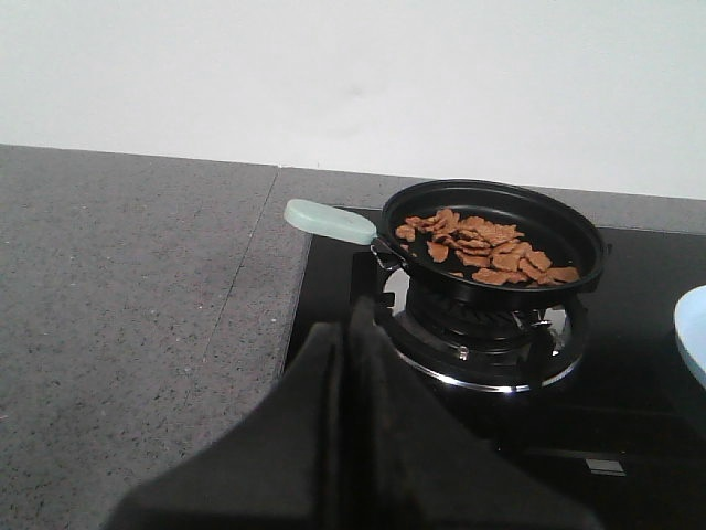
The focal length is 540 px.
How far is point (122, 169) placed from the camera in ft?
2.14

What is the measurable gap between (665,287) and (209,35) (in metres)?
0.54

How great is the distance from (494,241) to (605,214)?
0.950 ft

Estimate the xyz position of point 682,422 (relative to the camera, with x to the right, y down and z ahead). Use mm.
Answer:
(225, 124, 373)

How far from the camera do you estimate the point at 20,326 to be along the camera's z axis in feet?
1.37

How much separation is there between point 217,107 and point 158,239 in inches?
7.97

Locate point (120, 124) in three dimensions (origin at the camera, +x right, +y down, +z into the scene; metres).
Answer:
(-0.287, -0.143, 0.671)

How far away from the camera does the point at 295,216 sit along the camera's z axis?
0.34 m

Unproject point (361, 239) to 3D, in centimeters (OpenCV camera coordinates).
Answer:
(0.5, -0.1, 35.9)

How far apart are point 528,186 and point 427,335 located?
0.35m

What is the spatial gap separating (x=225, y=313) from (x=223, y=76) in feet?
1.04

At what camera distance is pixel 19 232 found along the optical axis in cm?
52.4

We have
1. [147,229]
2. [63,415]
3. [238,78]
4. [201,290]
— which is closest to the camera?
[63,415]

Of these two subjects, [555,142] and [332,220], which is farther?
[555,142]

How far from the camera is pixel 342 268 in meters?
0.50

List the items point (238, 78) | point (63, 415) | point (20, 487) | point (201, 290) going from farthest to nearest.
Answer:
1. point (238, 78)
2. point (201, 290)
3. point (63, 415)
4. point (20, 487)

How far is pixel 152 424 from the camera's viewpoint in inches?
13.72

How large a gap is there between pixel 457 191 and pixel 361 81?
220 mm

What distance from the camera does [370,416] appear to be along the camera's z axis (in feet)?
0.29

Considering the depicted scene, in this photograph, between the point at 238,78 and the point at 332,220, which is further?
the point at 238,78

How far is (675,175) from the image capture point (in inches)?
26.42

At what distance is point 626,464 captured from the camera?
1.121 ft

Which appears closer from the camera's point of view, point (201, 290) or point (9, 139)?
point (201, 290)
